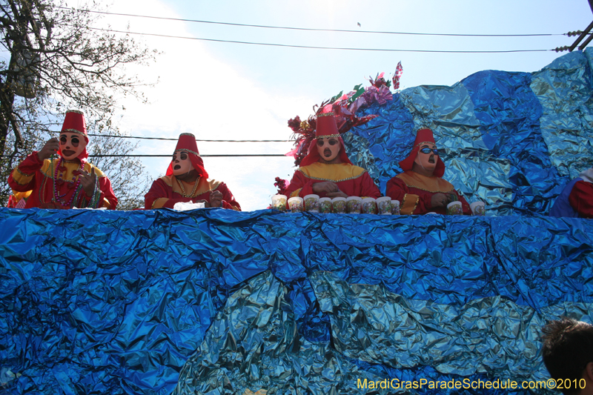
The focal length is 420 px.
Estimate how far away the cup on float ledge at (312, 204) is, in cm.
258.6
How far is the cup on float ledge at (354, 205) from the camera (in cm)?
264.5
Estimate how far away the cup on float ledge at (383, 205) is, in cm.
264.6
